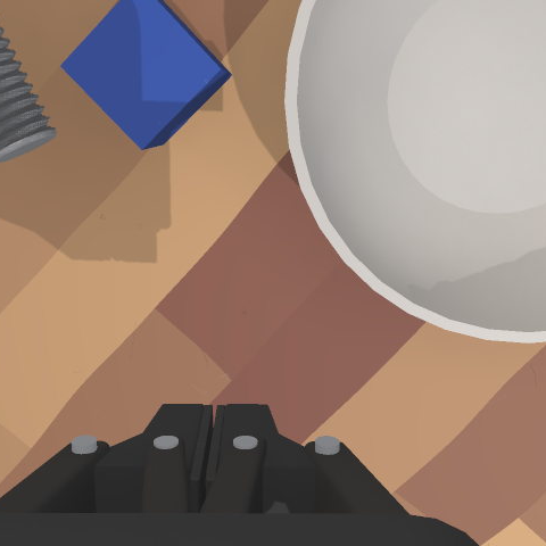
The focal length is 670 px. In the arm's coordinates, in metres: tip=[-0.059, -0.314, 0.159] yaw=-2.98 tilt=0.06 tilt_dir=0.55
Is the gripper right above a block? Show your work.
Block: pixel (146, 71)
Spot straight below the gripper: (242, 340)
Gap right in the picture ≈ -0.022 m
Gap up in the picture ≈ 0.083 m
Picture right, in the arm's axes = (cos(yaw), sin(yaw)) = (cos(-2.98), sin(-2.98)) = (-0.987, -0.161)
Picture up, in the arm's axes = (-sin(yaw), cos(yaw)) = (0.161, -0.987)
Move = gap right × picture right + gap up × picture up = -0.022 × (-0.987, -0.161) + 0.083 × (0.161, -0.987) = (0.035, -0.078) m
Goal = tip + move = (-0.059, -0.314) + (0.035, -0.078) = (-0.024, -0.392) m
Length of the move = √(0.035² + (-0.078)²) = 0.085 m
Lined up (within 0.02 m)? 0.085 ≥ 0.02, so no
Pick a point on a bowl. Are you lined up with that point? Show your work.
Bowl: pixel (469, 157)
Spot straight below the gripper: (242, 340)
Gap right in the picture ≈ 0.067 m
Gap up in the picture ≈ 0.059 m
Picture right, in the arm's axes = (cos(yaw), sin(yaw)) = (cos(-2.98), sin(-2.98)) = (-0.987, -0.161)
Picture up, in the arm's axes = (-sin(yaw), cos(yaw)) = (0.161, -0.987)
Move = gap right × picture right + gap up × picture up = 0.067 × (-0.987, -0.161) + 0.059 × (0.161, -0.987) = (-0.057, -0.069) m
Goal = tip + move = (-0.059, -0.314) + (-0.057, -0.069) = (-0.116, -0.383) m
Length of the move = √((-0.057)² + (-0.069)²) = 0.089 m
Lined up (within 0.02 m)? 0.089 ≥ 0.02, so no
